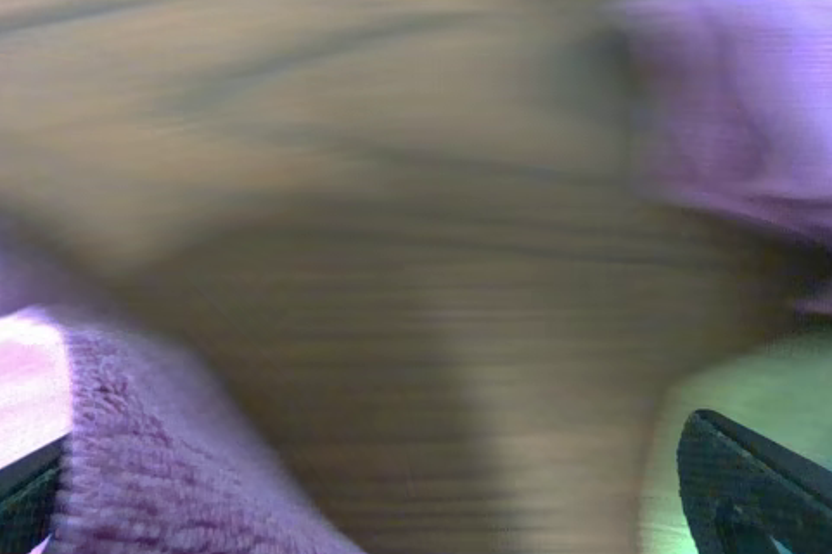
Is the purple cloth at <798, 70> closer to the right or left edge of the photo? right
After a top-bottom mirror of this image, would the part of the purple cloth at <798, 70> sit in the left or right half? right
